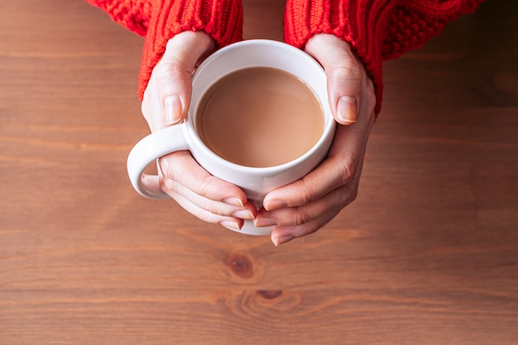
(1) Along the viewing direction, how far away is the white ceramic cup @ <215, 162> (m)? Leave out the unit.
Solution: 0.512
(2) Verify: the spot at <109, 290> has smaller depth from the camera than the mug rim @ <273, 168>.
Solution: No.
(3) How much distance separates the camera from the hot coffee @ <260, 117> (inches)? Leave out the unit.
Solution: 22.1
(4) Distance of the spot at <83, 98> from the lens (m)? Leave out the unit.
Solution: 0.721
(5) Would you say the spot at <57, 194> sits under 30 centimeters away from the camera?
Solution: No.
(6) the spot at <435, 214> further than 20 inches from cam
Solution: Yes.
